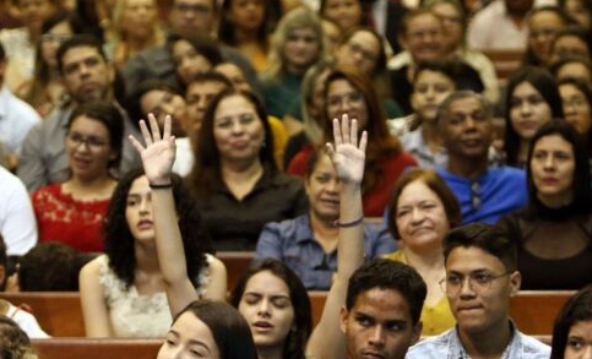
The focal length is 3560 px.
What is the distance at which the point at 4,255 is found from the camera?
9106 mm

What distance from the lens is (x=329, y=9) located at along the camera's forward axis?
1554cm

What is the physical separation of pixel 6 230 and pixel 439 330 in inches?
83.7

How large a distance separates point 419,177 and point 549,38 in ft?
16.7

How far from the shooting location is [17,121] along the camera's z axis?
42.9ft

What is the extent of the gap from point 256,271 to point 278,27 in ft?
18.6

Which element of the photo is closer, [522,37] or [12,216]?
[12,216]

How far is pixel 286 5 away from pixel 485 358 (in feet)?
28.6

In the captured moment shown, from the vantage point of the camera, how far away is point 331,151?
318 inches

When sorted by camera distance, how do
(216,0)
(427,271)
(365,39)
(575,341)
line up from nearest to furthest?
(575,341) → (427,271) → (365,39) → (216,0)

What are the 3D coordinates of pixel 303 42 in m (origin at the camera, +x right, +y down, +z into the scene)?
(0.03, -0.53, 13.77)

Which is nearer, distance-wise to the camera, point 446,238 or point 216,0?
point 446,238

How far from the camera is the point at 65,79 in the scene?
12.9m

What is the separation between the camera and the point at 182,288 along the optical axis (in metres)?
8.38

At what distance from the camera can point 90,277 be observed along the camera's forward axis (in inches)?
364

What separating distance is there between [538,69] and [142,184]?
2773 mm

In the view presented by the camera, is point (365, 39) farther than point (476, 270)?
Yes

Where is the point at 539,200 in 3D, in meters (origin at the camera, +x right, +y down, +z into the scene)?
(0.69, 0.06, 10.02)

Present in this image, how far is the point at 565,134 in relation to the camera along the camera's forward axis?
9.98m

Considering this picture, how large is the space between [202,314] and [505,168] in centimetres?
391

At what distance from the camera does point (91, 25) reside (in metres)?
16.3

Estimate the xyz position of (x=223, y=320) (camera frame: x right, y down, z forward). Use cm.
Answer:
(-14, 28, 713)

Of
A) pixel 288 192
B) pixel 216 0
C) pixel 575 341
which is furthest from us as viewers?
pixel 216 0
